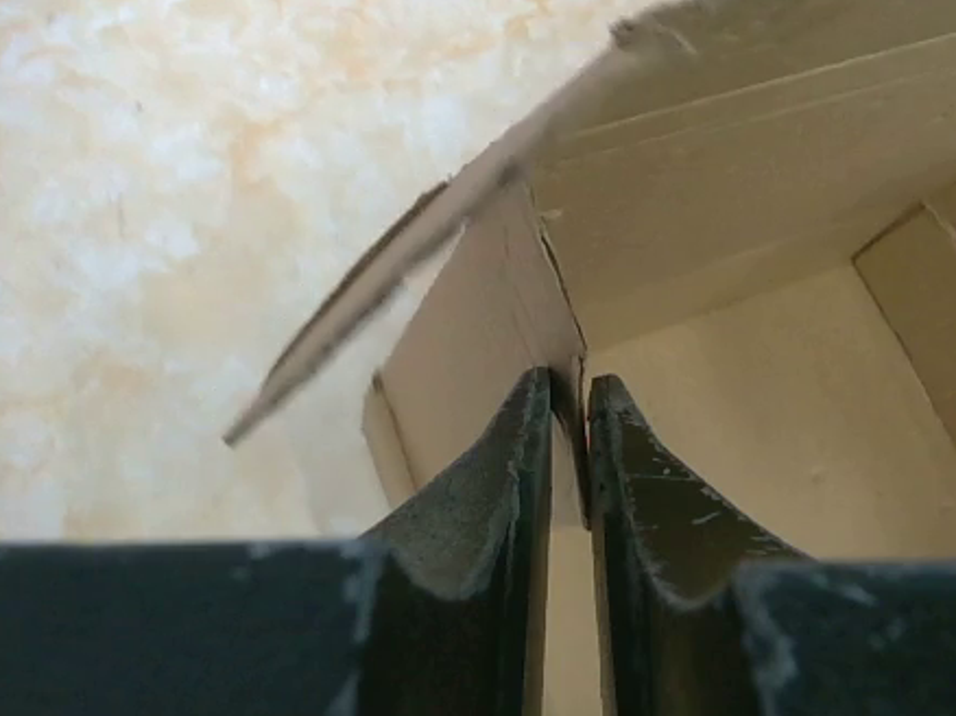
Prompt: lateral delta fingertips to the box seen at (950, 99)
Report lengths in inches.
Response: right: 3.8 inches

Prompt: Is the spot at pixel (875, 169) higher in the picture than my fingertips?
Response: yes

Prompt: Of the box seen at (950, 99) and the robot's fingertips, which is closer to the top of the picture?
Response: the box seen at (950, 99)

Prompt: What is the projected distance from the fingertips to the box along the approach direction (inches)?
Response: 3.9 inches

